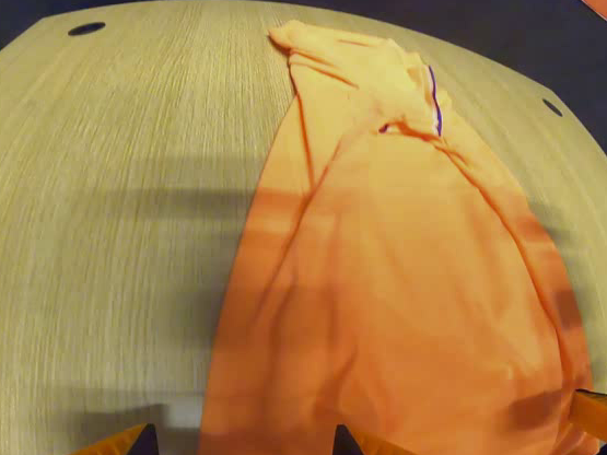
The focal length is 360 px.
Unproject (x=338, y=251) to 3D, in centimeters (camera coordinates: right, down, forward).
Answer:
(2.1, 1.6, 21.2)

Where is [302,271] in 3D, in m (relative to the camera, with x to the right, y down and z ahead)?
(0.000, 0.029, 0.199)

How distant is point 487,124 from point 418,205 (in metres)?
0.252

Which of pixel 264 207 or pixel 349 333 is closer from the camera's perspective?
pixel 349 333

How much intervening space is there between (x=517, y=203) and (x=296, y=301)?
23.8 centimetres

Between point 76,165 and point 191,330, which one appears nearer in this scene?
point 191,330

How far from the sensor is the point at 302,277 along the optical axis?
0.197 metres

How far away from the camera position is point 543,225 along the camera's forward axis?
304mm

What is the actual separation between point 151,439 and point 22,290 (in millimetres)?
130

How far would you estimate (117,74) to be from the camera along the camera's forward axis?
30.0 cm

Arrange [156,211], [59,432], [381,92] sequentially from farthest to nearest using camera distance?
[381,92] → [156,211] → [59,432]

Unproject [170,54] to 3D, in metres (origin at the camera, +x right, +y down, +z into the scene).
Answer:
(-0.139, -0.237, 0.341)

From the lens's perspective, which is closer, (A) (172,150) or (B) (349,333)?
(B) (349,333)

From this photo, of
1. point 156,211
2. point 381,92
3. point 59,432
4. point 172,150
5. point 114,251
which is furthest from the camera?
point 381,92

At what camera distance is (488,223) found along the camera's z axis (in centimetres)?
26.3

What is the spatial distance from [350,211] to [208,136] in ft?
0.416

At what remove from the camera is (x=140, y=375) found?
5.90 inches

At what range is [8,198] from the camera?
0.618 ft

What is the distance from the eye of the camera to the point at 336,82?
0.324 metres

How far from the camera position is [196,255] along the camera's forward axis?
0.648 ft

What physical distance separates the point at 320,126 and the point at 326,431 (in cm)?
24.7

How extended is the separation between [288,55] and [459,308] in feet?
1.166

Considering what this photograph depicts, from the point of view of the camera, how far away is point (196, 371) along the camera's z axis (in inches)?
6.26
